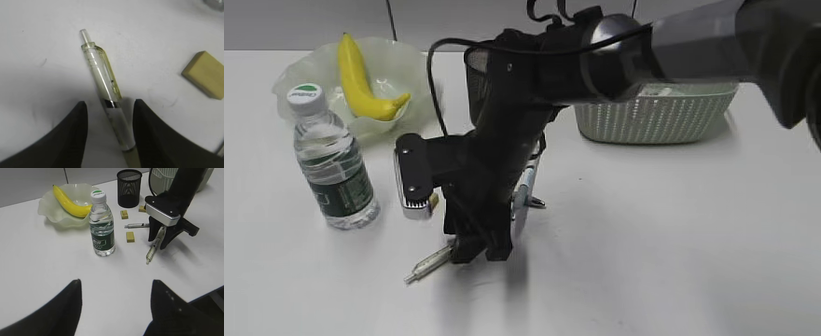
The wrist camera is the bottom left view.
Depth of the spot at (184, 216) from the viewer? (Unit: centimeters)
~55.2 cm
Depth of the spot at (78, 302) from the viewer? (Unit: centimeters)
~11.0 cm
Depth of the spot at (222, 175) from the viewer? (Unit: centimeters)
~72.4 cm
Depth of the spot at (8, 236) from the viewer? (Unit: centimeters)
~52.5 cm
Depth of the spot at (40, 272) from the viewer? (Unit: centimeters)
~42.9 cm
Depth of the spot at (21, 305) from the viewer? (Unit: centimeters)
~37.2 cm
